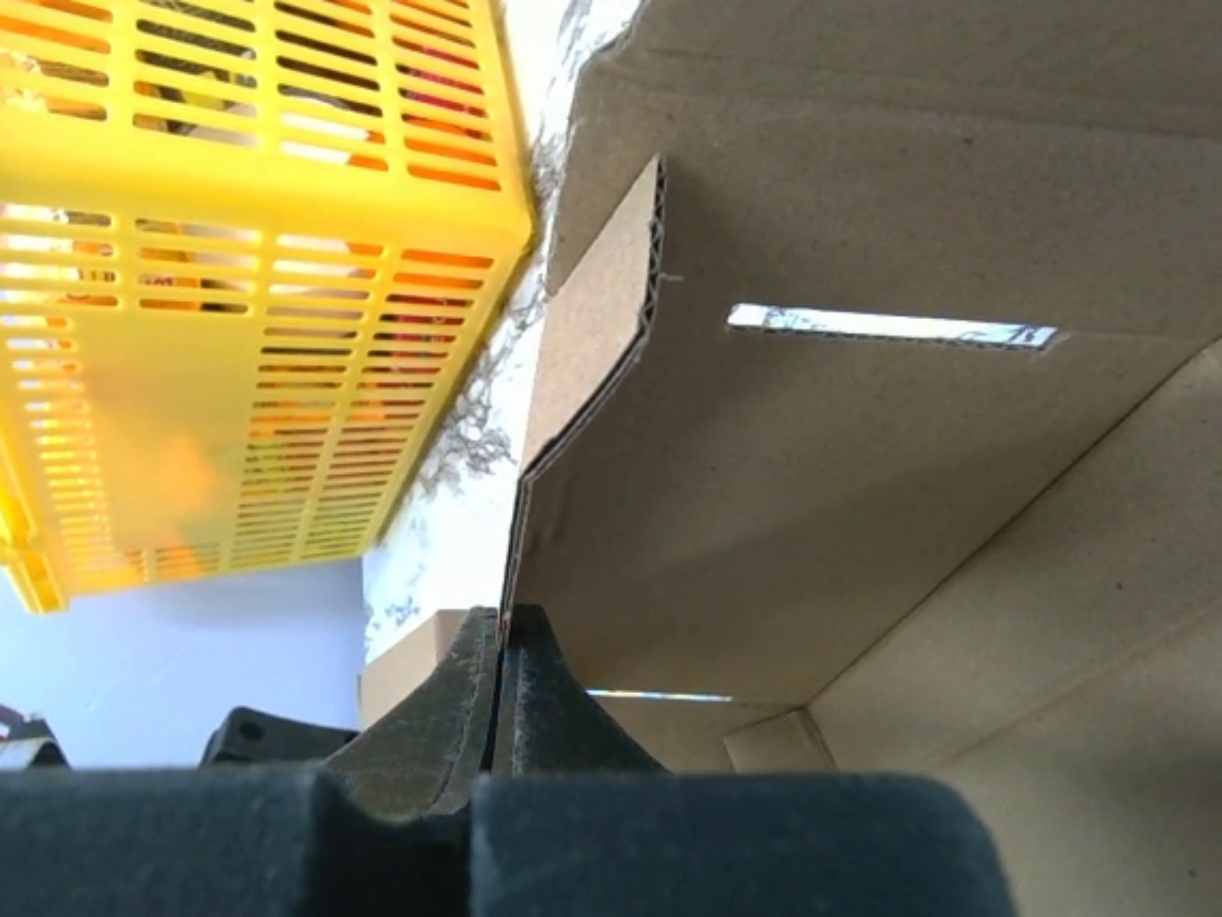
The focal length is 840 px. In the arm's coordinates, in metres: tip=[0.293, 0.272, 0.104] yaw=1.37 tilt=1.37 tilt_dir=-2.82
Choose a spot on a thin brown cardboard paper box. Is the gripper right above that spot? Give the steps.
Thin brown cardboard paper box: pixel (938, 550)
Going straight down, the gripper lands at: (806, 626)
Gap right in the image: about 0.024 m
Gap up in the image: about 0.014 m
Image right, in the arm's axes = (cos(yaw), sin(yaw)) = (cos(1.37), sin(1.37)) = (0.199, 0.980)
Image up, in the arm's axes = (-sin(yaw), cos(yaw)) = (-0.980, 0.199)
Move = gap right * image right + gap up * image up = 0.024 * (0.199, 0.980) + 0.014 * (-0.980, 0.199) = (-0.009, 0.026) m
New position = tip + move = (0.293, 0.272) + (-0.009, 0.026) = (0.284, 0.298) m
Distance to move = sqrt((-0.009)^2 + 0.026^2) = 0.028 m
Lined up (within 0.02 m)? 0.028 >= 0.02, so no
